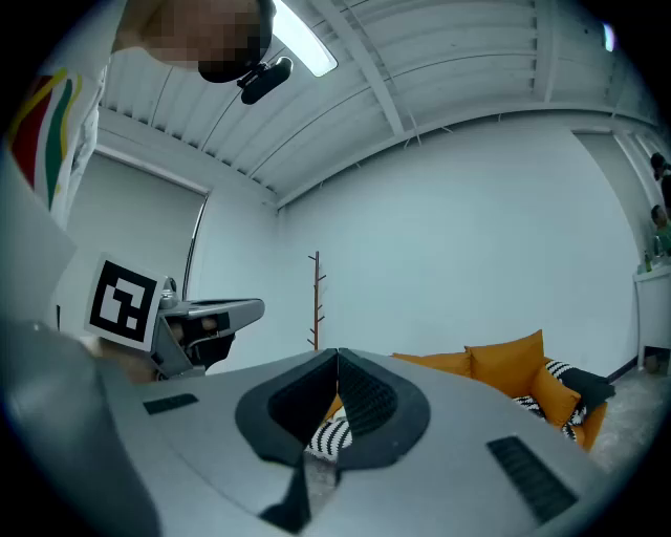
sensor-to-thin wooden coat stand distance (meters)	1.44
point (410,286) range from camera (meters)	1.17
